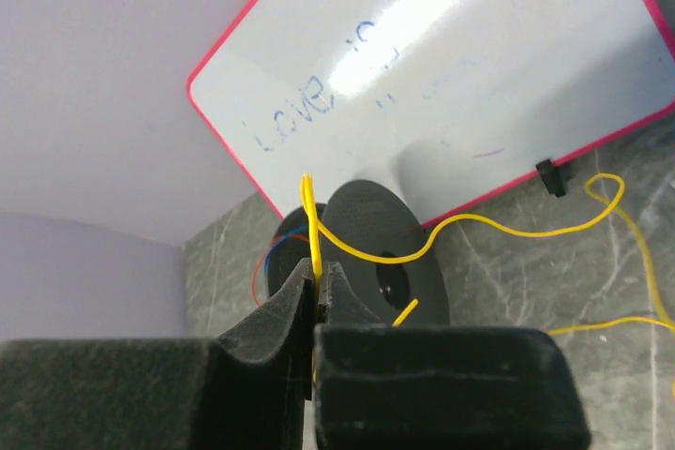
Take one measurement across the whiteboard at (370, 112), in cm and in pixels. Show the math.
Actual size ≈ 47.2 cm
Edge pixels: (199, 112), (668, 112)
Apparent size = 668 - 199 = 469 px
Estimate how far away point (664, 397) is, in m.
0.311
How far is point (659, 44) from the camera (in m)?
0.300
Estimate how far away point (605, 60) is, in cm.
31.8
